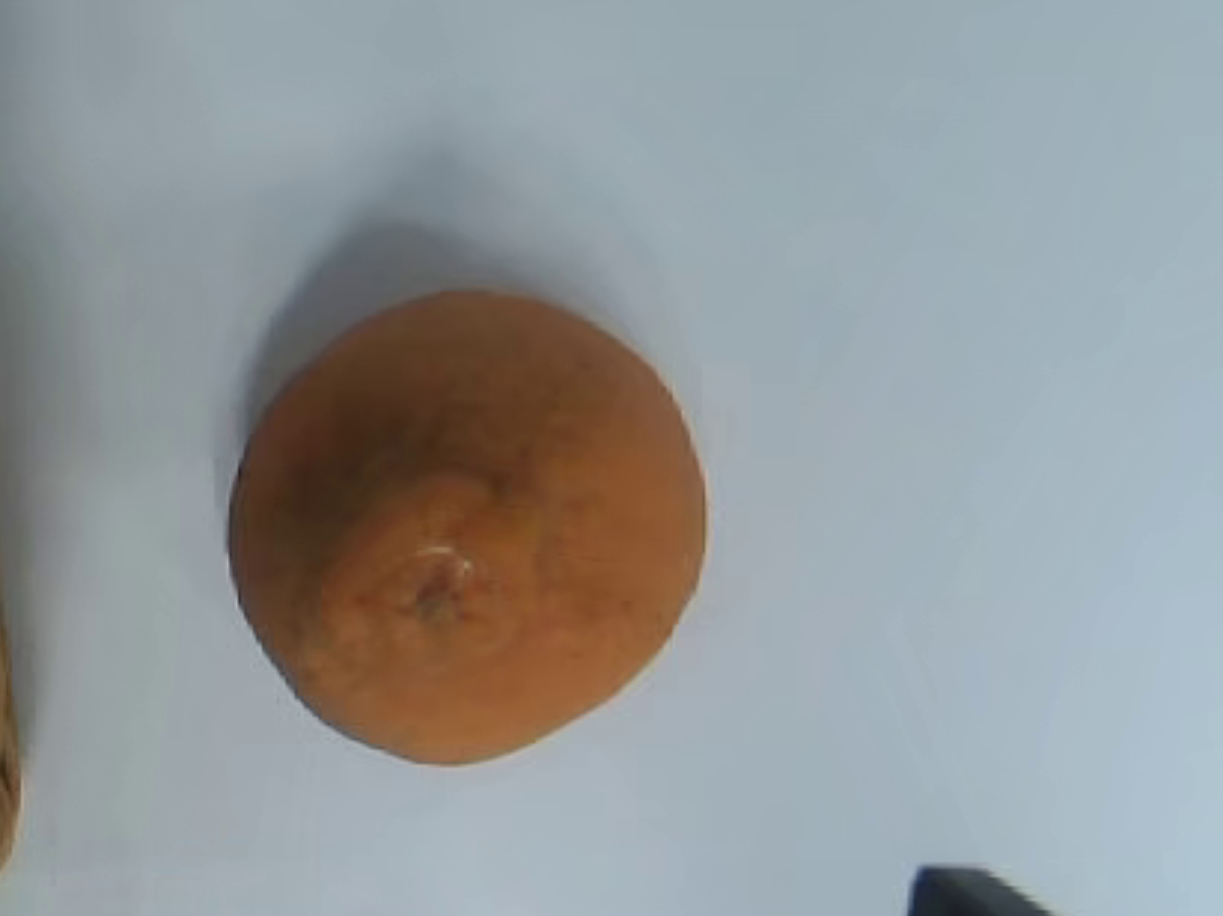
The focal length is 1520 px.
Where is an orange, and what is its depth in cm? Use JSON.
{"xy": [465, 524], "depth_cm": 22.6}
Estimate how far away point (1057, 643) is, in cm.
28.0
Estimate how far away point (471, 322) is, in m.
0.265
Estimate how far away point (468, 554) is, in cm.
22.5
